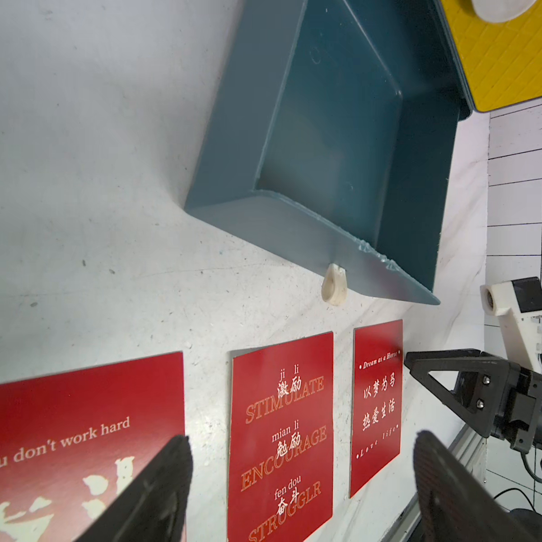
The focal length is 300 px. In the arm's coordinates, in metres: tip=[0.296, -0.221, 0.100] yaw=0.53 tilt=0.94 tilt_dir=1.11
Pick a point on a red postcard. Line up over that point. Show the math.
Red postcard: pixel (279, 506)
Where the gripper would land: (171, 382)
Error right in the picture ≈ 0.074 m
Error up in the picture ≈ -0.100 m
Picture right, in the arm's axes = (cos(yaw), sin(yaw)) = (cos(0.53), sin(0.53)) = (0.863, 0.506)
Picture up, in the arm's axes = (-sin(yaw), cos(yaw)) = (-0.506, 0.863)
Move = error right * picture right + error up * picture up = 0.074 * (0.863, 0.506) + (-0.100) * (-0.506, 0.863) = (0.114, -0.049) m
New position = tip + move = (0.296, -0.221) + (0.114, -0.049) = (0.410, -0.270) m
Length of the move = sqrt(0.114^2 + (-0.049)^2) = 0.124 m
Already lined up (within 0.02 m)? 0.124 >= 0.02, so no
